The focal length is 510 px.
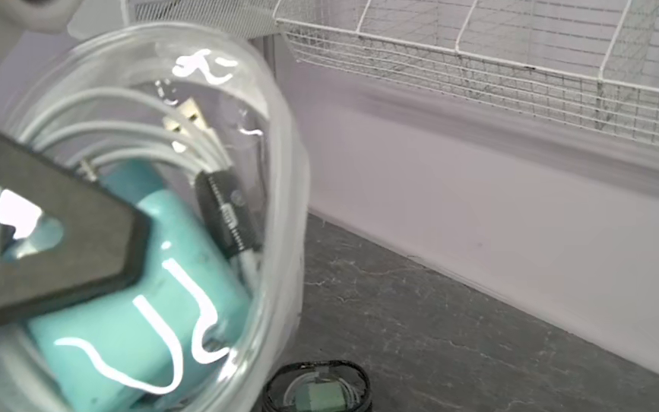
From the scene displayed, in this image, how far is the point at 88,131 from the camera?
0.123 m

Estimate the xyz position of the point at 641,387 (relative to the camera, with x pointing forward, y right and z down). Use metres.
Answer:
(0.527, 0.325, 0.177)

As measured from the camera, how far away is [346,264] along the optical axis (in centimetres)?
72.5

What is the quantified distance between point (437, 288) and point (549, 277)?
13.8 cm

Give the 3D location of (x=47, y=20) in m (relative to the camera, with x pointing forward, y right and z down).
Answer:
(0.151, -0.083, -0.050)

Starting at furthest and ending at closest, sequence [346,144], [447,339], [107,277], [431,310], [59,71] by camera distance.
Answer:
[346,144], [431,310], [447,339], [59,71], [107,277]

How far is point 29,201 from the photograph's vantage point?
102 mm

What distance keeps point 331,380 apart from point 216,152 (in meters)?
0.414

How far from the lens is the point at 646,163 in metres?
0.521

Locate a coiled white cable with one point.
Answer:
(96, 135)

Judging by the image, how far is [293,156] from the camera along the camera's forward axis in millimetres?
115

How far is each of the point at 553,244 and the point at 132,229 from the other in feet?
1.957

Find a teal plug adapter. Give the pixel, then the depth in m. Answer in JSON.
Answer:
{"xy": [144, 334], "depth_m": 0.100}

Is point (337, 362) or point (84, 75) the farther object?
point (337, 362)

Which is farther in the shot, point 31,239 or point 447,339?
point 447,339

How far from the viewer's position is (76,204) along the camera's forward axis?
0.337ft

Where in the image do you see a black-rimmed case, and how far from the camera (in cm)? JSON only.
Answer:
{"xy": [318, 393], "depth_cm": 47.8}

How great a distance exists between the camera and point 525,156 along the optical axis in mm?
605

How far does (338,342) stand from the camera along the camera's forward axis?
0.588 m

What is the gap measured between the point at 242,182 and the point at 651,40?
1.635ft
